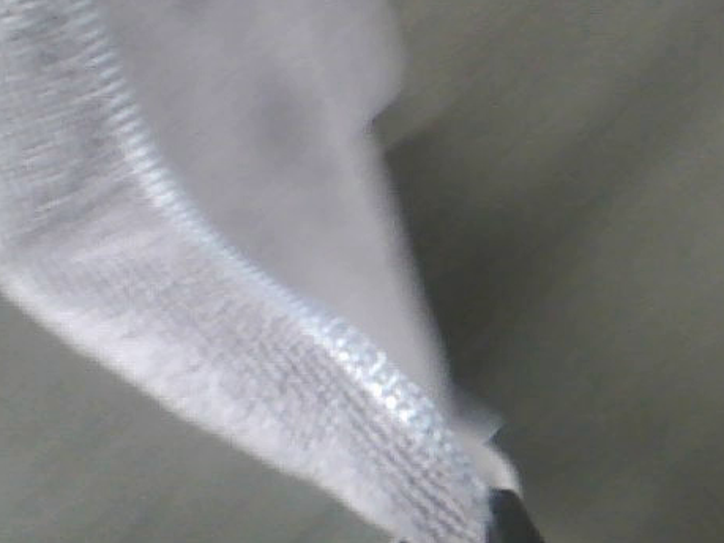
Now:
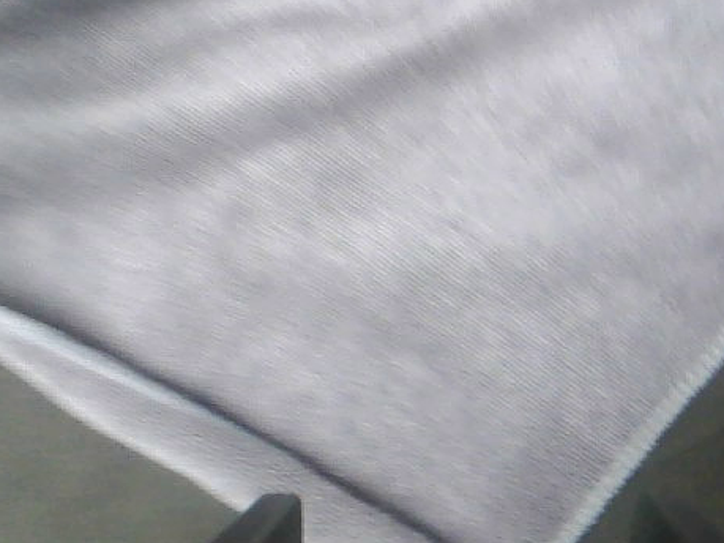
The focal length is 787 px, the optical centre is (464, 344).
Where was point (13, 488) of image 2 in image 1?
[46, 425]
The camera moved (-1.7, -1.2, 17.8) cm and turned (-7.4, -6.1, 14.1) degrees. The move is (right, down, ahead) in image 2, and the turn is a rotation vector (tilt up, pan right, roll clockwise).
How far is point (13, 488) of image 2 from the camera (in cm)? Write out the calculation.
In image 1: (46, 425)
Lens distortion: small
Without the rotation = (46, 425) rotated by (7.4, 6.1, -14.1) degrees = (169, 406)
Disparity in x = 169 - 13 = 156 px
Pixels from centre = 169 - 464 = -295 px
Depth = (focal length · move right - pixels from centre · move ahead) / disparity = (787 · (-1.7) - (-295) · 17.8) / 156 = (-1337.9 - (-5251)) / 156 = 3913.1 / 156 = 25.1 cm
